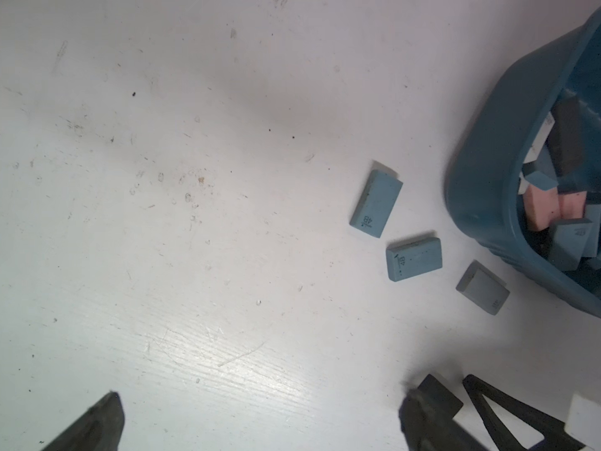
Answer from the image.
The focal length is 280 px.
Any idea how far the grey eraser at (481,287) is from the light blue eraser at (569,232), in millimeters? 82mm
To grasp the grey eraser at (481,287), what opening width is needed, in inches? 1.1in
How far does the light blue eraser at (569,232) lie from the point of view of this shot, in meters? 0.237m
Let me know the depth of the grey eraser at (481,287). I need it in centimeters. 24.7cm
